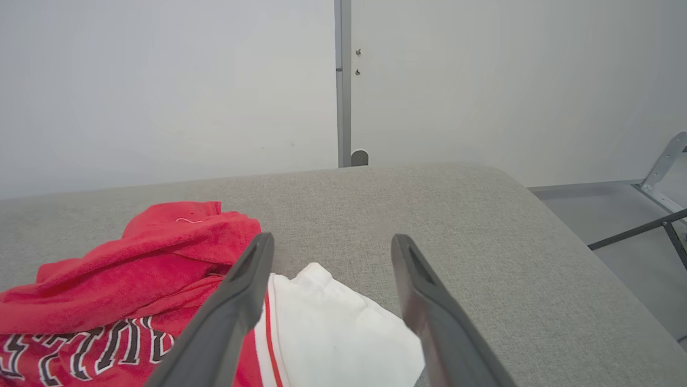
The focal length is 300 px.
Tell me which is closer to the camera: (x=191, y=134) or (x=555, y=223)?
(x=555, y=223)

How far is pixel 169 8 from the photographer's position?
461mm

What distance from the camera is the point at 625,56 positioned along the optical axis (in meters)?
0.69

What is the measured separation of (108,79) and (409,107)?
612 mm

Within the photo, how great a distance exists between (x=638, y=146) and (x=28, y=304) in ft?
4.22

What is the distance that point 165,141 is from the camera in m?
0.60

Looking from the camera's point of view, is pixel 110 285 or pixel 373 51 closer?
pixel 110 285

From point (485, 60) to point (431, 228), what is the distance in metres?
0.49

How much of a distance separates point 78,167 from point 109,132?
4.99 inches

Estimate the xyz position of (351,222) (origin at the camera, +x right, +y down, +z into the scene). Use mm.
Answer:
(10, 35, 361)

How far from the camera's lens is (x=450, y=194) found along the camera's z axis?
420 millimetres

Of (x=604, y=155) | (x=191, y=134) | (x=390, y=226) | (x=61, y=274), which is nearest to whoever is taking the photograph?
(x=61, y=274)

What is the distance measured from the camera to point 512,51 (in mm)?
650

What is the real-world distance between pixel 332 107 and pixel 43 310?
52.2 centimetres

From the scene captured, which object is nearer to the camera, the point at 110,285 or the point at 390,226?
the point at 110,285

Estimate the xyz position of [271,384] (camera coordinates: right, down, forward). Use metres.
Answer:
(-0.052, 0.139, 0.216)

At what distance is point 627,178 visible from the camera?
934mm

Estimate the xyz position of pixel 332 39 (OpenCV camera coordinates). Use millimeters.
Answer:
(-20, -275, 533)

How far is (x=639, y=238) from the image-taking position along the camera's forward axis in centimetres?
84.7

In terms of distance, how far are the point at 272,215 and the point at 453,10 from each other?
53.5cm

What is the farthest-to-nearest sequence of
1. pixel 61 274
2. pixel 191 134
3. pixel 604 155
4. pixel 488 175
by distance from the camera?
pixel 604 155
pixel 191 134
pixel 488 175
pixel 61 274

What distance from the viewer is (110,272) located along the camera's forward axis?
230mm

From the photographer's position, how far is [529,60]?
0.67 meters
